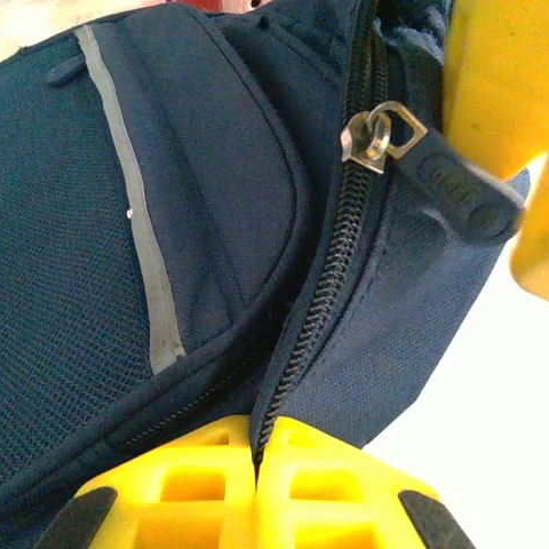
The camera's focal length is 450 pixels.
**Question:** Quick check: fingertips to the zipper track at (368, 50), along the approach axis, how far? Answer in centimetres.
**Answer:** 3.7 cm

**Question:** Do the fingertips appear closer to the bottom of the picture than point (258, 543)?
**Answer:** No

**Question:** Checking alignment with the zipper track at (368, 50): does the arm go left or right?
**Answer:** Right

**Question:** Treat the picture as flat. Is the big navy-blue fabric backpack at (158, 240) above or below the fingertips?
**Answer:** Above

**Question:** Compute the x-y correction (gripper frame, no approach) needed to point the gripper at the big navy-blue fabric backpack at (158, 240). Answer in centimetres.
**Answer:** Left: 2.9 cm; up: 2.4 cm

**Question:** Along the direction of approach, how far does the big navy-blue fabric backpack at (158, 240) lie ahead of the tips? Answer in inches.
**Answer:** 2.1 in

